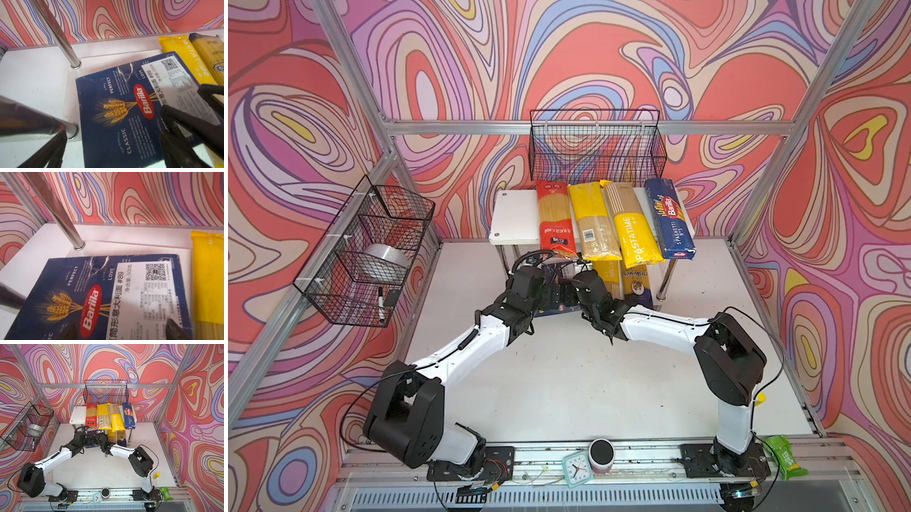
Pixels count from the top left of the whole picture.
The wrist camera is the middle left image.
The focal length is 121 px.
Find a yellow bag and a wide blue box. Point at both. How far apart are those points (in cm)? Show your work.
Yellow bag: at (221, 280), depth ≈ 16.7 cm
Wide blue box: at (84, 299), depth ≈ 15.4 cm
Gap across the image ≈ 18.6 cm
Depth gap = 16.7 - 15.4 = 1.3 cm
Straight-line distance = sqrt(gap across the image^2 + depth gap^2) = sqrt(18.6^2 + 1.3^2) = 18.6 cm
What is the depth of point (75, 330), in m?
0.089
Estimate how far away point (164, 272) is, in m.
0.155
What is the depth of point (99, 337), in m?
0.126
